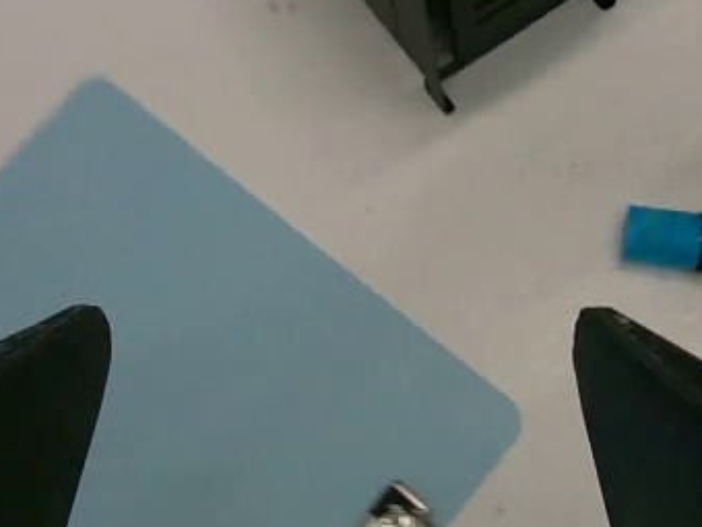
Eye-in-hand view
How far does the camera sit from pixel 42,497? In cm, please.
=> 12.4 centimetres.
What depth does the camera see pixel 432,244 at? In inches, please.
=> 15.3 inches.
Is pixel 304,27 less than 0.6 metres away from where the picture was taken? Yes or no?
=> Yes.
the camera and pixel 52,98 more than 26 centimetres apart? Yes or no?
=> Yes.
